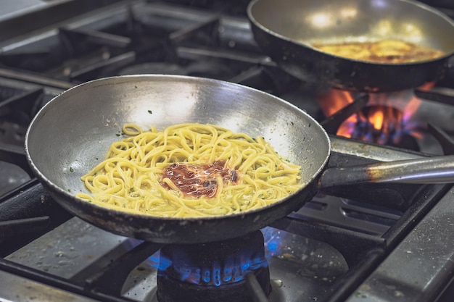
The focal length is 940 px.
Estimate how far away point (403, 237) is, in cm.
88.7
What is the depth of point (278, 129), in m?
1.004
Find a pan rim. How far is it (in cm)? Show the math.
Pixel: (155, 217)
Edge pixels: (25, 145), (329, 152)
Span in the image = √((329 - 25)² + (152 - 145)²) = 304 px
Actual span ≈ 26.6 cm
Depth = focal length · actual span / span in the image = 940 · 26.6 / 304 = 82.2 cm
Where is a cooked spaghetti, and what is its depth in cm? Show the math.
Pixel: (190, 173)
Edge pixels: (83, 177), (299, 171)
Span in the image = √((299 - 83)² + (177 - 171)²) = 216 px
Actual span ≈ 21.7 cm
Depth = focal length · actual span / span in the image = 940 · 21.7 / 216 = 94.4 cm
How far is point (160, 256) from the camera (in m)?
0.884
